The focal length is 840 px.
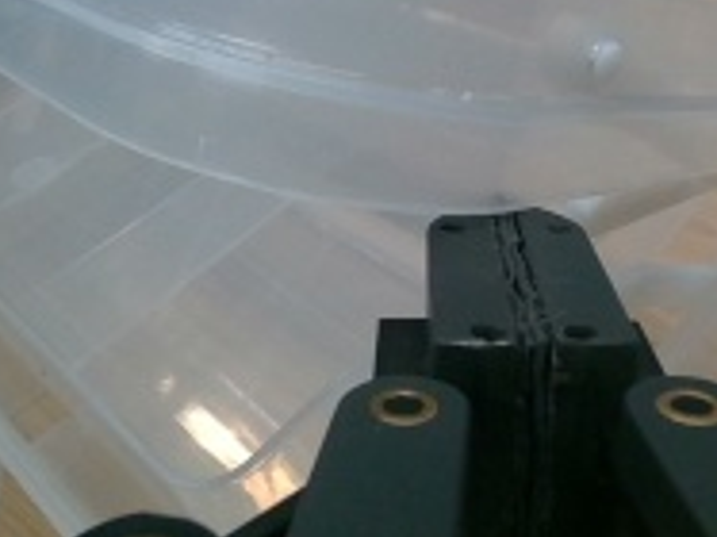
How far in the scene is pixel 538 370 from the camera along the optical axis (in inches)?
3.19

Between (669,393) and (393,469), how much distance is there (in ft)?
0.087

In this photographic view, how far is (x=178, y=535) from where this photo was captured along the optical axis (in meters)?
0.062

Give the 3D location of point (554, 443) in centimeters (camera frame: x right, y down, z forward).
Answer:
(1.9, 1.7, 8.2)

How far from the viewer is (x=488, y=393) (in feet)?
0.269

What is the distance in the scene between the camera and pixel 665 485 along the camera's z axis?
0.063 metres

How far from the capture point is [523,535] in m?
0.084

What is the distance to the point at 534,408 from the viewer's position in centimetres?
8.2

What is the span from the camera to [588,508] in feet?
0.270

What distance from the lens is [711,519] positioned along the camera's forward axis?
5.7cm

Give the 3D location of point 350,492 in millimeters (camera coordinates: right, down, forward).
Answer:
(0, 16, 63)

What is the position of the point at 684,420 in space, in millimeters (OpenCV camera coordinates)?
(28, 13, 70)

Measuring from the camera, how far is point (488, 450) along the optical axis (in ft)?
0.270
